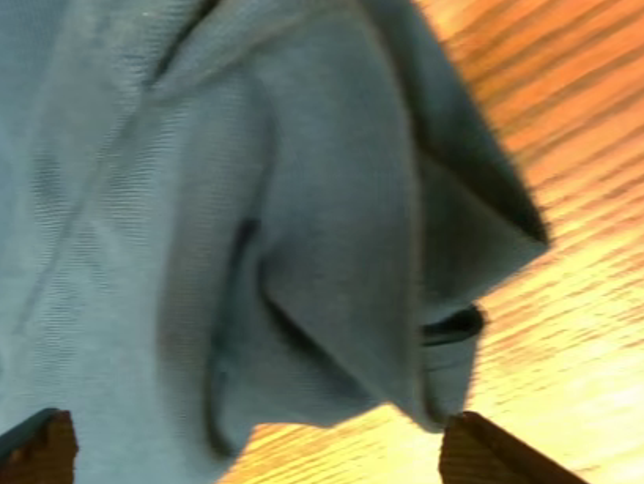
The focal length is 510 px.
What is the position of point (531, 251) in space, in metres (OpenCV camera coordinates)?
(0.050, 0.002, 0.132)

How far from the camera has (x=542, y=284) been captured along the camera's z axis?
0.137 metres

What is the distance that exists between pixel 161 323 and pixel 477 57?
11.0 cm

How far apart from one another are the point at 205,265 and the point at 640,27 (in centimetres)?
11.3

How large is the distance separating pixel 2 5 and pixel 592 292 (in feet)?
0.556

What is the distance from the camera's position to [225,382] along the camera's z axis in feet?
0.522

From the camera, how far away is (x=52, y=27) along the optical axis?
0.126 m

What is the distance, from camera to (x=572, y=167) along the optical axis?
0.411ft

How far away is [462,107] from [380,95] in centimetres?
1.9

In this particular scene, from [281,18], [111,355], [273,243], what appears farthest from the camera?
[111,355]

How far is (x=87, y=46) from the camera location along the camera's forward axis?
0.125 m

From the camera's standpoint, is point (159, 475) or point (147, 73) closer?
point (147, 73)

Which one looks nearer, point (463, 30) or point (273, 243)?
point (463, 30)

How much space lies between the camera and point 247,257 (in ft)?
0.469

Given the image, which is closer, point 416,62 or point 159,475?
point 416,62

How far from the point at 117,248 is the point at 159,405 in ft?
0.184

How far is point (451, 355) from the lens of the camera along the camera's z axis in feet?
0.471

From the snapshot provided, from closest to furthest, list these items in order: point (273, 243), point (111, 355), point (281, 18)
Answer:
point (281, 18) → point (273, 243) → point (111, 355)

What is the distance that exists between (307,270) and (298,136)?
0.116 ft

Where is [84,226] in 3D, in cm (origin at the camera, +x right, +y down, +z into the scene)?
(-7.1, -0.5, 14.5)

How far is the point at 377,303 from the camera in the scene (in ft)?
0.448

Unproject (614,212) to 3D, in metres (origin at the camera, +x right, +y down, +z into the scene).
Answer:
(0.067, -0.007, 0.127)

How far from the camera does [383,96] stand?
4.66 inches
